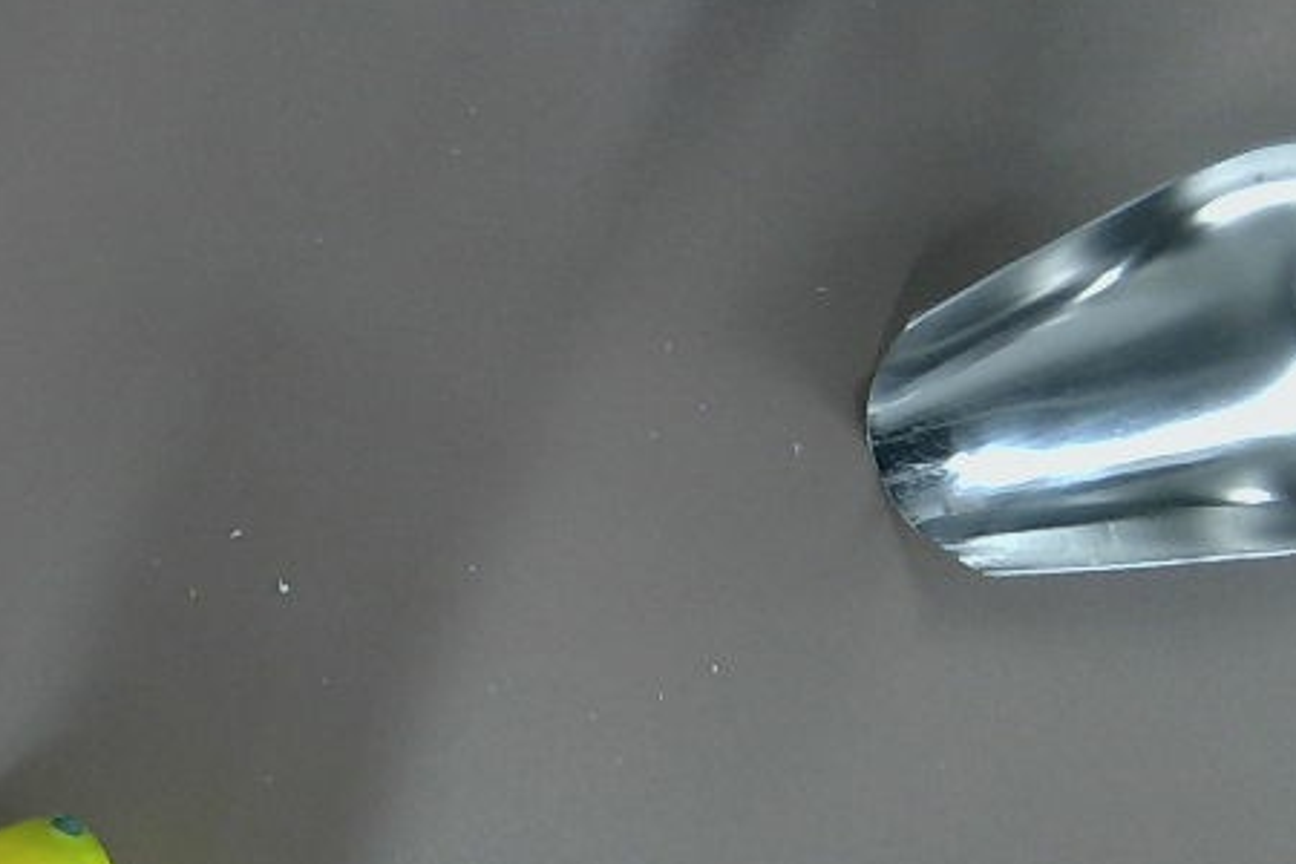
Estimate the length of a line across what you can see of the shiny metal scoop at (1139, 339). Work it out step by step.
Real size ≈ 9.2 cm
Edge pixels: (1128, 204), (1159, 563)
Size in the image = √((1159 − 1128)² + (563 − 204)²) = 360 px
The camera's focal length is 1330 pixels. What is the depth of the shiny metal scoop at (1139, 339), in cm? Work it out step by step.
Distance = focal length × real size ÷ size in the image = 1330 × 9.2 ÷ 360 = 34.0 cm
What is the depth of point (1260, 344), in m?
0.33
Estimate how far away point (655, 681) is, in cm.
35.6
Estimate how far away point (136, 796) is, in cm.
36.1
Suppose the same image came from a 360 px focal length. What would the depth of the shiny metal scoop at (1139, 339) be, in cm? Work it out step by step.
Distance = focal length × real size ÷ size in the image = 360 × 9.2 ÷ 360 = 9.2 cm
